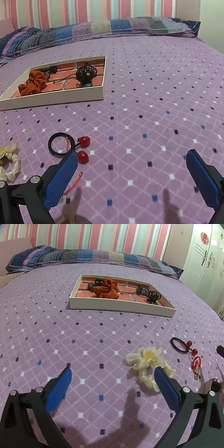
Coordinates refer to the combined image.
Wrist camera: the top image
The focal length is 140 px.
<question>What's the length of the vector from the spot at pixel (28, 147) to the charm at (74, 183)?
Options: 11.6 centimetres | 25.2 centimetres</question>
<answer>11.6 centimetres</answer>
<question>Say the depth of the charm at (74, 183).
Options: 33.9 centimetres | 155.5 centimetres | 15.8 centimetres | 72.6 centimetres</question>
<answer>15.8 centimetres</answer>
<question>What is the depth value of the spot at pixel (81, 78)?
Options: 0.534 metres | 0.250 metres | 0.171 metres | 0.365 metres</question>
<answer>0.365 metres</answer>
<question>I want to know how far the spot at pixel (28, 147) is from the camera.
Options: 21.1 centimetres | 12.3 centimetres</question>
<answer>21.1 centimetres</answer>
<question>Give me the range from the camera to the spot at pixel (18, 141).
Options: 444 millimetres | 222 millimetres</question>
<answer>222 millimetres</answer>
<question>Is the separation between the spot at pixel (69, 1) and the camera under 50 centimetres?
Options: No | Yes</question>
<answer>No</answer>
